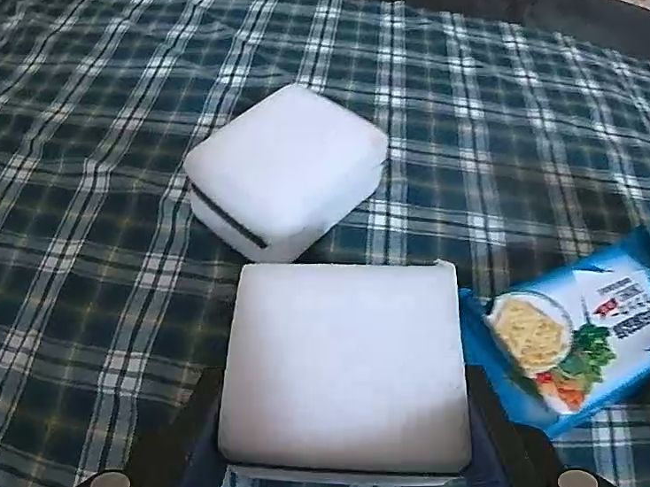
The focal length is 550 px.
> With 12 o'clock as straight ahead, which is closer to the direction of the blue wipes packet at <573, 340> for a viewer in front of the camera looking back at it: 3 o'clock or 9 o'clock?
9 o'clock
> If the robot finishes with the white foam block at <342, 383> and moves on to the blue wipes packet at <573, 340>, is its sideways motion in the image to the right or left?
right
